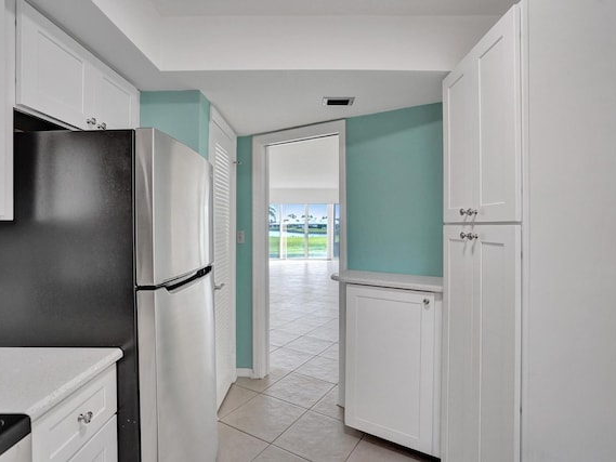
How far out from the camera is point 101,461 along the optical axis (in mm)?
1032

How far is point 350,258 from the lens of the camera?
8.16 feet

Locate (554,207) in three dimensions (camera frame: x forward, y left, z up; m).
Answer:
(1.06, -0.77, 0.07)

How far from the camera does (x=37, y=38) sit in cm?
118

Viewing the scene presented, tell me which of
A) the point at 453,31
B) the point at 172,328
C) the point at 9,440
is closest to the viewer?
the point at 9,440

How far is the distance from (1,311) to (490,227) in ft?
5.97

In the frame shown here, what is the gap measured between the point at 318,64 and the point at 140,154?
1053 millimetres

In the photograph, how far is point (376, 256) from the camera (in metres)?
2.41

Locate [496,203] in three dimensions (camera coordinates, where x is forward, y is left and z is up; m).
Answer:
(1.28, -0.71, 0.10)

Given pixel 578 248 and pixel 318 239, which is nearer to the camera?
pixel 578 248

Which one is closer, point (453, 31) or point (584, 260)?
point (584, 260)

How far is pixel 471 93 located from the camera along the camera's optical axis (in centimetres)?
147

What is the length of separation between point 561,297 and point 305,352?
109 inches

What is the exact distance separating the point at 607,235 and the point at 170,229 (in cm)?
135

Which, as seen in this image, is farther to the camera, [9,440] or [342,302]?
[342,302]

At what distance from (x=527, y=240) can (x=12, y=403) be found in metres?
1.54

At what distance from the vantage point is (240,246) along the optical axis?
9.48 feet

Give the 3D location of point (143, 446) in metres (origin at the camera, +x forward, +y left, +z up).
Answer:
(1.14, 0.57, -0.75)

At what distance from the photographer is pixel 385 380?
195cm

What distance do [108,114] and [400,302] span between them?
5.93 ft

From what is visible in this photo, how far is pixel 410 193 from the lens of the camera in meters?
2.27

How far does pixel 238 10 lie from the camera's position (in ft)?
5.53

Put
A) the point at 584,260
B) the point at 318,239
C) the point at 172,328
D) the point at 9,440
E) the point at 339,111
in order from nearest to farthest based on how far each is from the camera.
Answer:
the point at 9,440
the point at 584,260
the point at 172,328
the point at 339,111
the point at 318,239
